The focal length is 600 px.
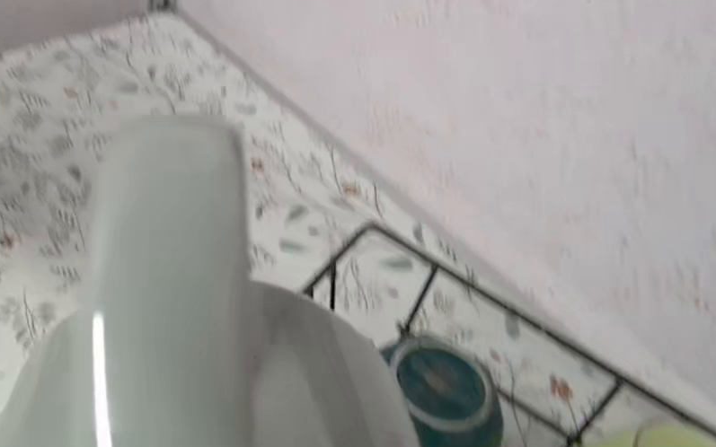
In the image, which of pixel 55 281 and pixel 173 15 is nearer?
pixel 55 281

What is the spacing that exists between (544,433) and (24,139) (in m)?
0.51

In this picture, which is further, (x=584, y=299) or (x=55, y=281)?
(x=584, y=299)

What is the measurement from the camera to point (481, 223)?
1.993 ft

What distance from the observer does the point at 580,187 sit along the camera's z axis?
0.54 meters

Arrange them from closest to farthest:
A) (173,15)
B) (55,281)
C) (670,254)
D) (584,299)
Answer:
1. (55,281)
2. (670,254)
3. (584,299)
4. (173,15)

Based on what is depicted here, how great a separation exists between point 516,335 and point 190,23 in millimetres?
545

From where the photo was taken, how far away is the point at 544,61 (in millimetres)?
524

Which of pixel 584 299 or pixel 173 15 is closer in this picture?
pixel 584 299

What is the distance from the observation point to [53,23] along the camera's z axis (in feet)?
2.39

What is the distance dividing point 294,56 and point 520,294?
0.34m

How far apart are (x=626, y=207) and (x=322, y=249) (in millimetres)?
229

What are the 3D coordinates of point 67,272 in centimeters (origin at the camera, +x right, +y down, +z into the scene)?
(-23.4, 3.6, 44.5)

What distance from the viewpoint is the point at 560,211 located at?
55.6 cm

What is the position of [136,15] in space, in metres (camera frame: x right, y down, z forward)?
(-0.315, -0.276, 0.820)

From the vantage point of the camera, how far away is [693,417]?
20.88 inches

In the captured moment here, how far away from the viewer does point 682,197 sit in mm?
495

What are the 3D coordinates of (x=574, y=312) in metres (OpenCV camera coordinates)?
(0.173, 0.074, 0.573)

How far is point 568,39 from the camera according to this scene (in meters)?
0.51

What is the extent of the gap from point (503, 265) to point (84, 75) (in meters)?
0.47

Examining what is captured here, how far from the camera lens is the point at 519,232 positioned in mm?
588

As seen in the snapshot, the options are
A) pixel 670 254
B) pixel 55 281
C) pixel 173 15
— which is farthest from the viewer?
pixel 173 15

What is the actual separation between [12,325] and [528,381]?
394 mm
